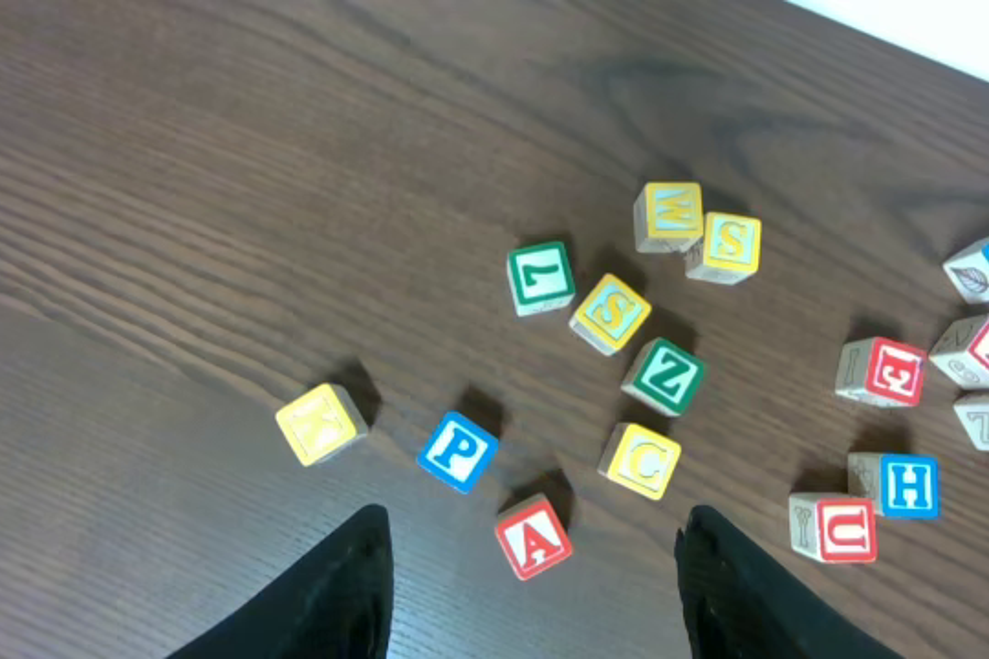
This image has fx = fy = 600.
Across, is the blue block at pixel column 456, row 456 bigger than 1 cm?
yes
